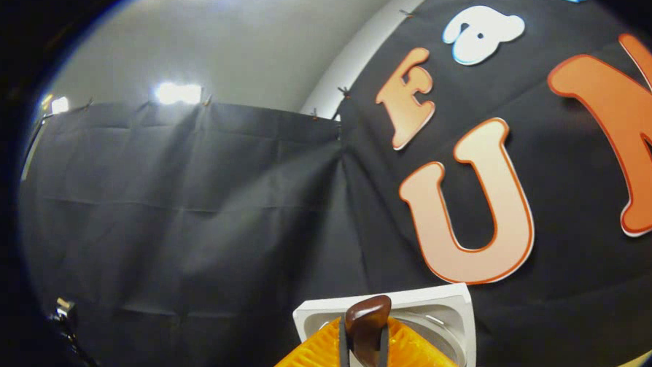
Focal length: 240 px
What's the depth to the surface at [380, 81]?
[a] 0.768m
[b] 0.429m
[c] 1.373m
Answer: [a] 0.768m
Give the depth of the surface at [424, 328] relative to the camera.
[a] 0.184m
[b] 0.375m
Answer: [a] 0.184m
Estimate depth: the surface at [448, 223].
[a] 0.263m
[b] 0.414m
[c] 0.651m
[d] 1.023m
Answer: [b] 0.414m
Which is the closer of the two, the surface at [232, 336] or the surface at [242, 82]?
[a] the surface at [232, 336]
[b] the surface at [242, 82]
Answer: [a] the surface at [232, 336]
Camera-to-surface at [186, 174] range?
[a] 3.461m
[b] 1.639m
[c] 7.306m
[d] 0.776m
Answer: [d] 0.776m
